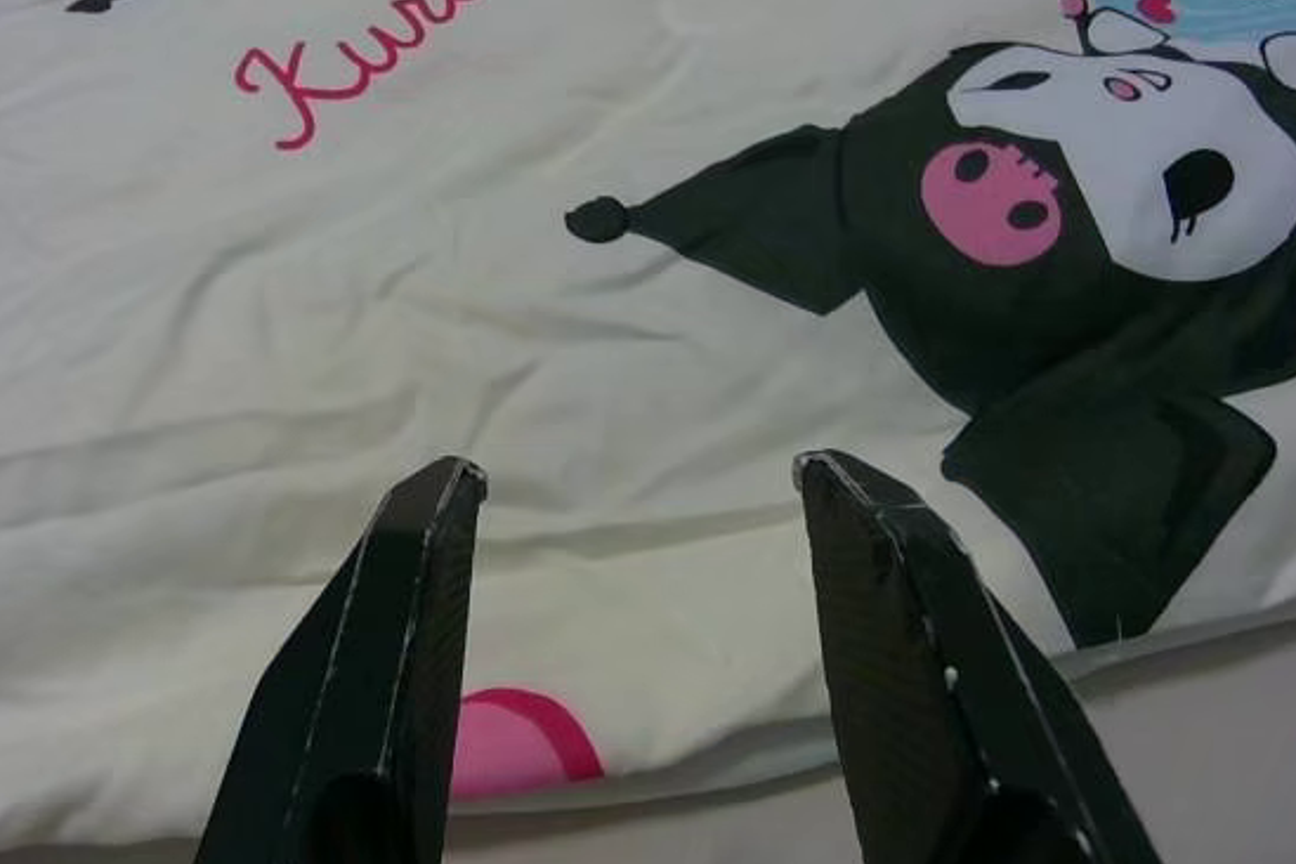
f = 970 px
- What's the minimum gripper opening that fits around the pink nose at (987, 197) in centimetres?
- A gripper closing on the pink nose at (987, 197) needs an opening of about 3.6 centimeters.
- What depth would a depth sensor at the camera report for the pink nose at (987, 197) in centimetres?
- Judging by eye, the pink nose at (987, 197) is 25.6 centimeters from the camera.
